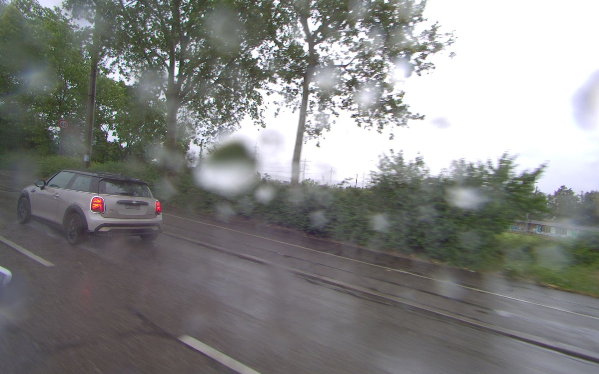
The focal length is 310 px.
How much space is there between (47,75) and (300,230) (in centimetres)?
2413

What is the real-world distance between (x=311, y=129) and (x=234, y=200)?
597 cm

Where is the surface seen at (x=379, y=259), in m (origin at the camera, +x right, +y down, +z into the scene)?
(2.24, 1.77, 8.82)

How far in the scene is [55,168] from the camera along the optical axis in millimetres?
21353

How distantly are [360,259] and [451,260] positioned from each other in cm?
264

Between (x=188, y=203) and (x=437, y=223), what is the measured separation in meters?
10.4

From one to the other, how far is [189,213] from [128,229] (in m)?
7.43

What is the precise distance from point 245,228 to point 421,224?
5815mm

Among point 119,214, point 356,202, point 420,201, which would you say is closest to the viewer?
point 119,214

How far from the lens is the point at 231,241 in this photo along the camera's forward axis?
8429mm

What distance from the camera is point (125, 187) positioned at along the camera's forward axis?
595cm

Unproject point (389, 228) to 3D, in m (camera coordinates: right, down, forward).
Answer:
(2.72, 0.97, 9.48)

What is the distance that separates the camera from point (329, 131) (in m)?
15.2

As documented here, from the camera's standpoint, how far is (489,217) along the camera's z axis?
853 cm

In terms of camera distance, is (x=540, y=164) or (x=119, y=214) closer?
(x=119, y=214)

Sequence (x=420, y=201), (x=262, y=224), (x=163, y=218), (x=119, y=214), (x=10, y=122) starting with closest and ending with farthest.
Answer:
1. (x=119, y=214)
2. (x=163, y=218)
3. (x=420, y=201)
4. (x=262, y=224)
5. (x=10, y=122)

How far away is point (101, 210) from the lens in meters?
5.56

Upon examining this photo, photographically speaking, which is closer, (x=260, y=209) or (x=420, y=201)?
(x=420, y=201)

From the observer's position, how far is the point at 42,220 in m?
6.64

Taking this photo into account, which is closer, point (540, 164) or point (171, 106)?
point (540, 164)

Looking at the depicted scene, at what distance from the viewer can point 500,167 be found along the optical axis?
868cm

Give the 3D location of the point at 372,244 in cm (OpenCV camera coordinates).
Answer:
(230, 151, 984)

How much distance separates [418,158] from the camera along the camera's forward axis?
9586mm
